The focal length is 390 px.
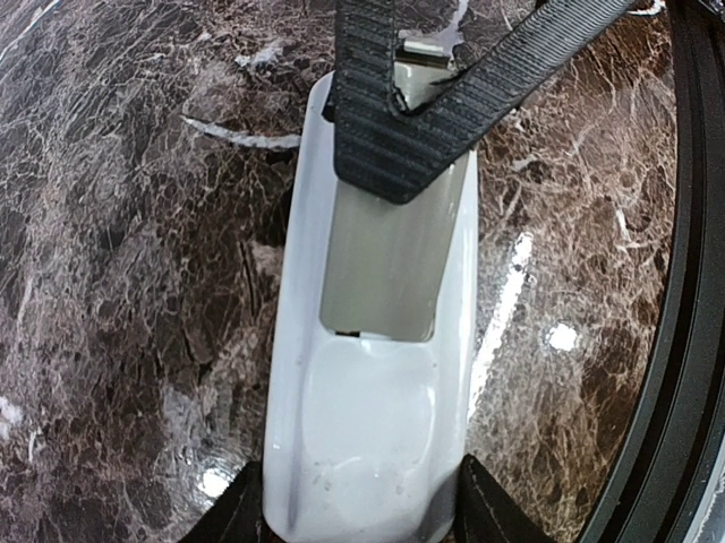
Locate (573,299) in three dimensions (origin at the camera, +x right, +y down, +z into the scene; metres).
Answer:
(0.069, 0.008, 0.108)

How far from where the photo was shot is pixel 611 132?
12.2cm

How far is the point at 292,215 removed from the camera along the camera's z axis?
0.312 ft

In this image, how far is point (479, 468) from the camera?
3.21 inches

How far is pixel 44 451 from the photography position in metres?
0.093

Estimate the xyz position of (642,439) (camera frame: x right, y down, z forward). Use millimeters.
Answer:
(98, 57, 98)

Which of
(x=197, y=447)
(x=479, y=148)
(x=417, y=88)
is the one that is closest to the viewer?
(x=417, y=88)

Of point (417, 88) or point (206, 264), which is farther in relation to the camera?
point (206, 264)

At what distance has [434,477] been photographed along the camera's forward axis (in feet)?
0.262

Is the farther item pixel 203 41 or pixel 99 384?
pixel 203 41

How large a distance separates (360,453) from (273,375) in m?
0.027

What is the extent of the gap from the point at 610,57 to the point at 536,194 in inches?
3.73

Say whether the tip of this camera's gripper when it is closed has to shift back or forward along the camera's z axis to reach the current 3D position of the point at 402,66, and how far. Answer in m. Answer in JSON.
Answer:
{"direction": "back", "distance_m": 0.030}

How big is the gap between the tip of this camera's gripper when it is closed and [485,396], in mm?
41

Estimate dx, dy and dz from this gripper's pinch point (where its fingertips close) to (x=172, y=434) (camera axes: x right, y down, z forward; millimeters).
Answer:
(-55, -7, 5)

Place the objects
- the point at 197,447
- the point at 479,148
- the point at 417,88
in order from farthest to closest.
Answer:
1. the point at 479,148
2. the point at 197,447
3. the point at 417,88

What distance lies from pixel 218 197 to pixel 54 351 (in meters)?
0.077

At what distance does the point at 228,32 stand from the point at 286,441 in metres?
0.146

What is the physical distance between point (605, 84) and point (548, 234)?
0.273 feet

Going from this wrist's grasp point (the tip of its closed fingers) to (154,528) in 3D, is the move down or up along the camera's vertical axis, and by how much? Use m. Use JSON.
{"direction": "down", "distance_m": 0.025}

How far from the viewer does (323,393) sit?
82 millimetres

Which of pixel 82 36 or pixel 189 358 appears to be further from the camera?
pixel 82 36

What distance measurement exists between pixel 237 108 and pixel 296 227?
0.058 meters

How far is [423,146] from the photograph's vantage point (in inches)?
2.44

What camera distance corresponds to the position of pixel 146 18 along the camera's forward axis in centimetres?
13.1

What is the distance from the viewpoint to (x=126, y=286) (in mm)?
106

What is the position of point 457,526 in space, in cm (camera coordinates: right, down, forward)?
(2.7, 6.7, 8.5)
